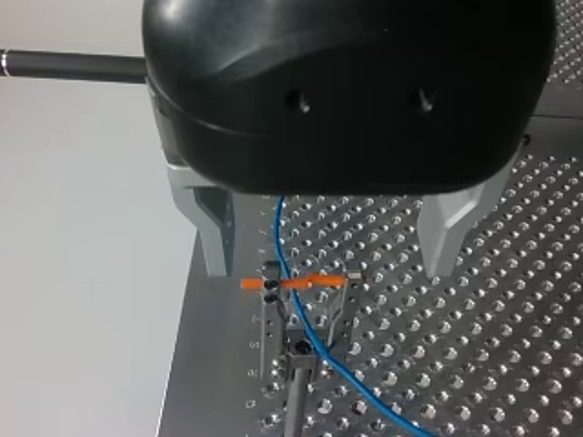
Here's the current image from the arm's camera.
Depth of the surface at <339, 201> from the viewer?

Somewhere near 0.444 metres.

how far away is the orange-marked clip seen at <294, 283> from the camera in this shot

The depth is 0.175 metres.

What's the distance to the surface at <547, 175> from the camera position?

Depth: 0.483 metres.

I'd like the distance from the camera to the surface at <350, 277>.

Close to 0.172 metres.

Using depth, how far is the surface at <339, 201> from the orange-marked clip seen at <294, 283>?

Around 0.275 metres, point to point.

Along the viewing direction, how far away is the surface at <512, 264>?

Roughly 0.410 metres.

